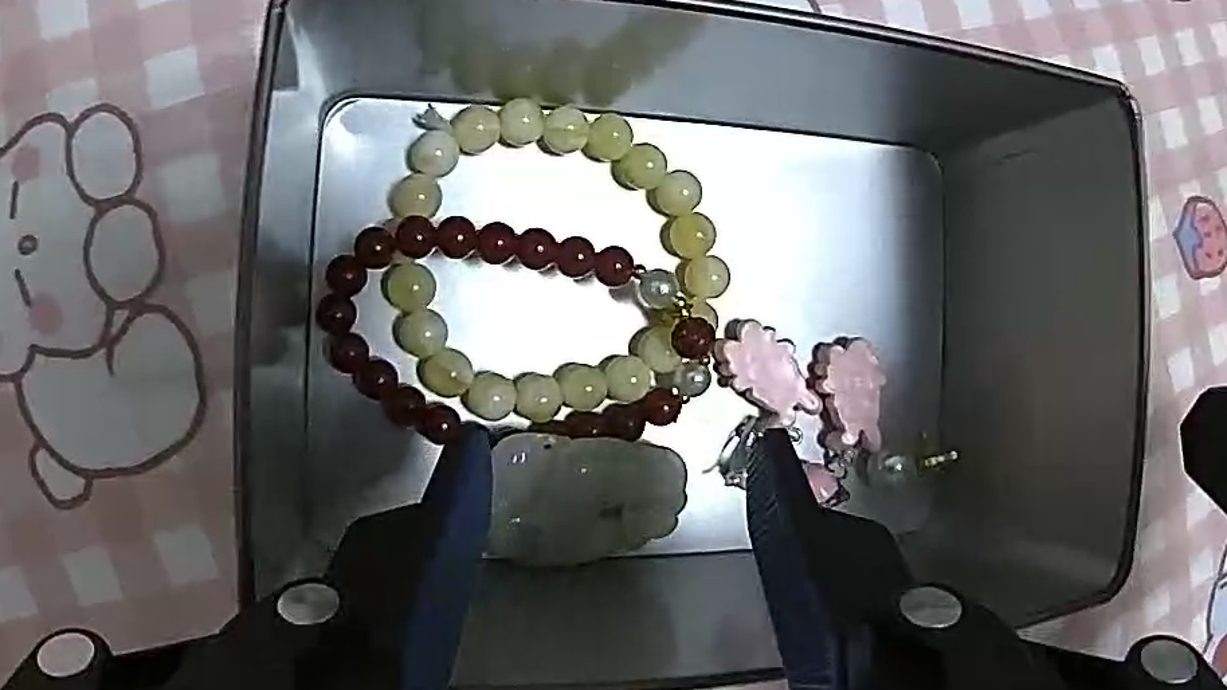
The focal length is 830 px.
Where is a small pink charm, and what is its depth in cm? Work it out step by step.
Location: (843, 369)
Endpoints: (847, 338), (847, 450)
Size in pixels = 450 − 338 = 112 px
Actual size ≈ 2.5 cm
Distance = focal length × actual size / size in pixels = 830 × 2.5 / 112 = 18.5 cm
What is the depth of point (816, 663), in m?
0.075
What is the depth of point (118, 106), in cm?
14.9
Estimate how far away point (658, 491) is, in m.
0.159
